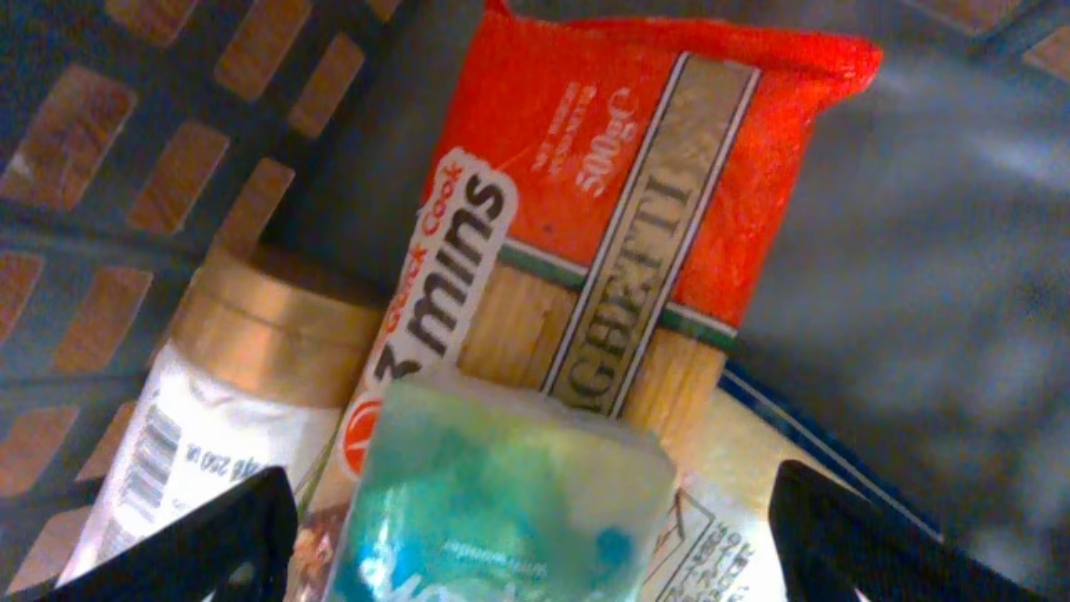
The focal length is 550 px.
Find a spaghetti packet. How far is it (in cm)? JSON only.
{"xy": [629, 124], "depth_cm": 10.9}
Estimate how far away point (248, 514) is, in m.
0.082
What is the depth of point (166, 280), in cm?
13.2
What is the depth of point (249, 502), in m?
0.083
